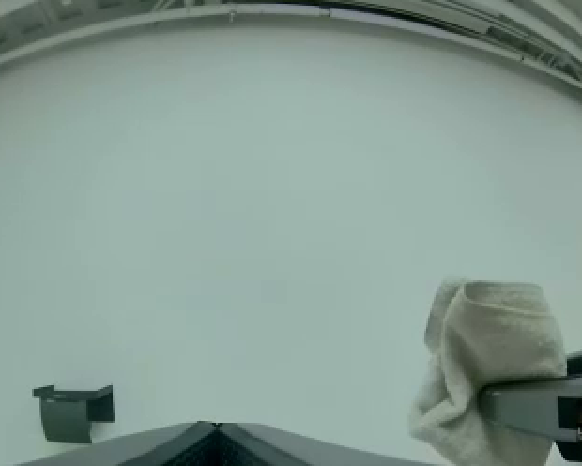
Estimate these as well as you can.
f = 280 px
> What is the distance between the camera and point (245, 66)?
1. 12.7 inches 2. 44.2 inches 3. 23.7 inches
2.
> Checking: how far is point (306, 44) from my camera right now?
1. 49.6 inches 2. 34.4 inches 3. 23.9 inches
1.
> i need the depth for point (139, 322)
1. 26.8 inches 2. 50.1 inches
1.
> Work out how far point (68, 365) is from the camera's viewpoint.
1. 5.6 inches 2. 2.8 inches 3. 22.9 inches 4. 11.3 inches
3.
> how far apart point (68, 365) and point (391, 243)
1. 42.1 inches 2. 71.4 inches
1.
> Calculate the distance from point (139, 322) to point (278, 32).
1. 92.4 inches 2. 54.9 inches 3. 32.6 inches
2.
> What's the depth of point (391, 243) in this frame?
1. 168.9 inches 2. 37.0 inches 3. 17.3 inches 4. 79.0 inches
2.
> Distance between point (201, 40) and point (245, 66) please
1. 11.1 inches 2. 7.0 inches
1.
